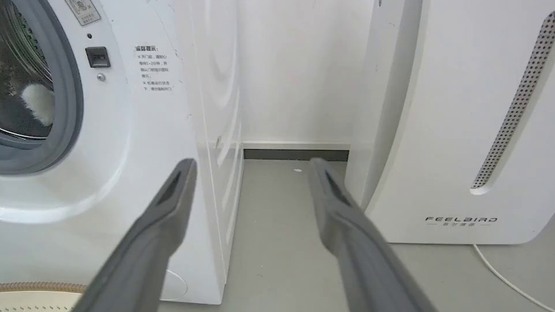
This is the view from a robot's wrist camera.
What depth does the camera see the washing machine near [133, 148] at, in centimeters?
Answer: 32.6 cm
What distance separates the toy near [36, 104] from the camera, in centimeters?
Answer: 41.7 cm
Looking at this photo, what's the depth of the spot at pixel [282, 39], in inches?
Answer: 29.1 in
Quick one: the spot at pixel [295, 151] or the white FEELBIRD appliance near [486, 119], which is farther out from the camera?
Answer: the spot at pixel [295, 151]
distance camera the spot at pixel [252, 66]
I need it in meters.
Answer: 0.782 m
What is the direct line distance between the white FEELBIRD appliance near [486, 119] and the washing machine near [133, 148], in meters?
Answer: 0.520 m
